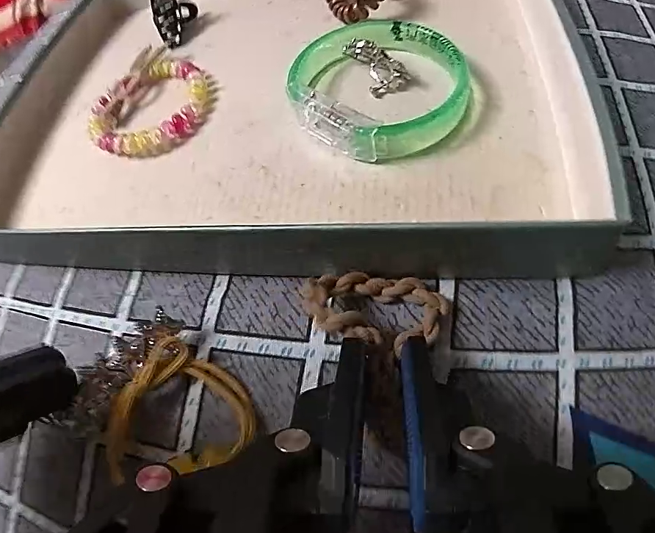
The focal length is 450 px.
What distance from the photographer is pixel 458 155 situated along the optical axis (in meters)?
0.163

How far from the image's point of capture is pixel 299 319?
5.86 inches

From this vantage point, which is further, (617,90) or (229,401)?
(617,90)

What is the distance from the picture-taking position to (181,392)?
146 millimetres

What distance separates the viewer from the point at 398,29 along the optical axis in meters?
0.185

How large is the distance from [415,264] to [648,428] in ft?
0.304

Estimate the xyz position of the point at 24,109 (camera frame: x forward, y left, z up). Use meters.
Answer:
(0.218, 0.188, 0.090)

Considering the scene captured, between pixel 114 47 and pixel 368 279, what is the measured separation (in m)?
0.247

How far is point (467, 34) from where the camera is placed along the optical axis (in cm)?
19.6

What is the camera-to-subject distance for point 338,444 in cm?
8.4

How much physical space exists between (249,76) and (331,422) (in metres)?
0.174

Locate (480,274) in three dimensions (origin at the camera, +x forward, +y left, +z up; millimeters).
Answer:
(138, -48, -3)

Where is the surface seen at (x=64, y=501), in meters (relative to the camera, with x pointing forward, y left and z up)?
(0.134, 0.102, -0.089)

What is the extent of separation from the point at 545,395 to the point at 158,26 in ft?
0.882

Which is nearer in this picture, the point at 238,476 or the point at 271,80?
the point at 238,476

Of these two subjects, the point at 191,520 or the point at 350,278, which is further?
the point at 350,278

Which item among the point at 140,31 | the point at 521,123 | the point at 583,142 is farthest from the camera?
the point at 140,31

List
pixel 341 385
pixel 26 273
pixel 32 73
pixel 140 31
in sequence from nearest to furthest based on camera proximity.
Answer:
pixel 341 385 < pixel 26 273 < pixel 32 73 < pixel 140 31

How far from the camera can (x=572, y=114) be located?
0.144m

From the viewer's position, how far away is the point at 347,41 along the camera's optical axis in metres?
0.188

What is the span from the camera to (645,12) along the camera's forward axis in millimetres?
190

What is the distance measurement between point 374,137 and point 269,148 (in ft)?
0.157

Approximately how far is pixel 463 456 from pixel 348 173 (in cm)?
11.8
